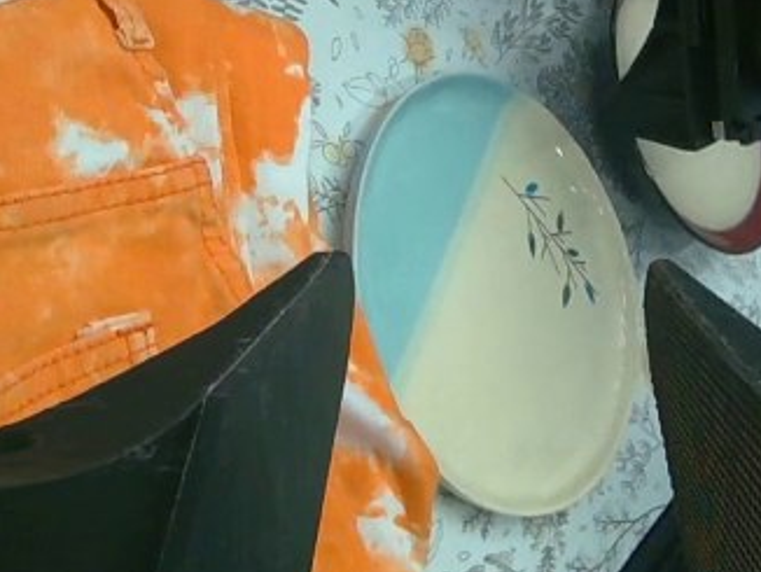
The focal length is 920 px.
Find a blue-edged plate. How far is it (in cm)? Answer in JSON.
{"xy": [489, 250], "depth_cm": 43.4}
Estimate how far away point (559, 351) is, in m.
0.46
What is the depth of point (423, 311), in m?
0.39
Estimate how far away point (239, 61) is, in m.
0.32
